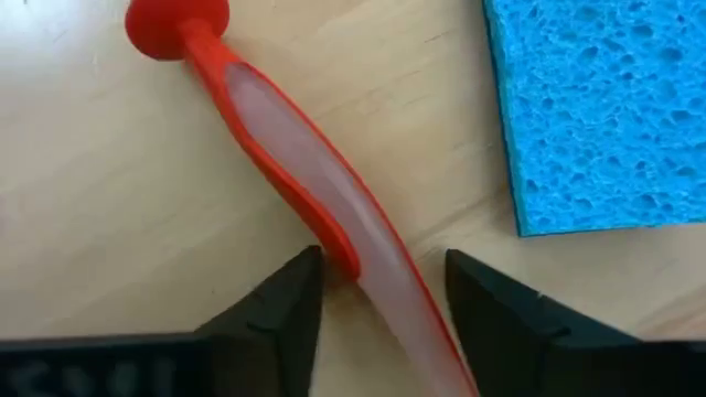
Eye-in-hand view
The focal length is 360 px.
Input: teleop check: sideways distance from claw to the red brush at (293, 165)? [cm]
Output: 2.6 left
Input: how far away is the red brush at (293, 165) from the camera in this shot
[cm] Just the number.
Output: 9.3
